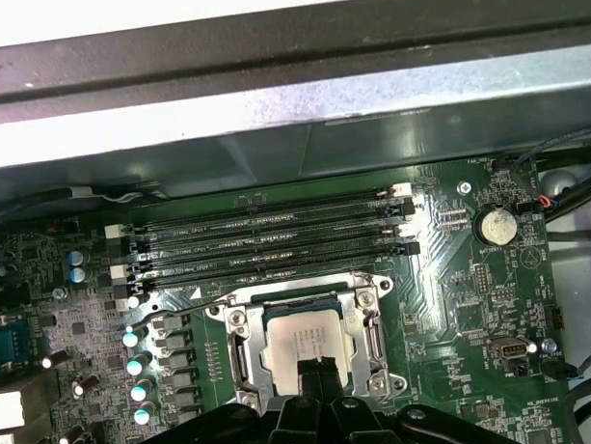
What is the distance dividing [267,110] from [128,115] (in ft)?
0.072

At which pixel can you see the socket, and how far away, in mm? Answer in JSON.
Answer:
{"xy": [238, 354], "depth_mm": 204}

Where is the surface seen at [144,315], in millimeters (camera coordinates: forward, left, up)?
(207, 83, -51)

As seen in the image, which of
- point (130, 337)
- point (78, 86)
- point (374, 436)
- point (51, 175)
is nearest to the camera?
point (78, 86)

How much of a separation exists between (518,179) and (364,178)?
0.087 m

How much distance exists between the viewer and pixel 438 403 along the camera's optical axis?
210mm

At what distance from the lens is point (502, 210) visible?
0.682 feet

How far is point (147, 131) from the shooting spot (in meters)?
0.061

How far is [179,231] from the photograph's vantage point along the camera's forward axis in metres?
0.207

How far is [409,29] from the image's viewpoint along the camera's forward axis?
0.061 metres

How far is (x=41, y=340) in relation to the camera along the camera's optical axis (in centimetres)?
20.5

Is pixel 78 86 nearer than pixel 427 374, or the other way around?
pixel 78 86

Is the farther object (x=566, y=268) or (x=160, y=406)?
(x=566, y=268)

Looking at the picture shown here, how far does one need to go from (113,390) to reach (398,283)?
0.167 m

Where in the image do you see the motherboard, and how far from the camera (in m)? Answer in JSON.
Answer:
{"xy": [450, 309], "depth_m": 0.212}

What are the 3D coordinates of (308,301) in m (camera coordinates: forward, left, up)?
(0.204, -0.007, -0.042)

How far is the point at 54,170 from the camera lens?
0.129 metres

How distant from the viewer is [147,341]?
20.6cm
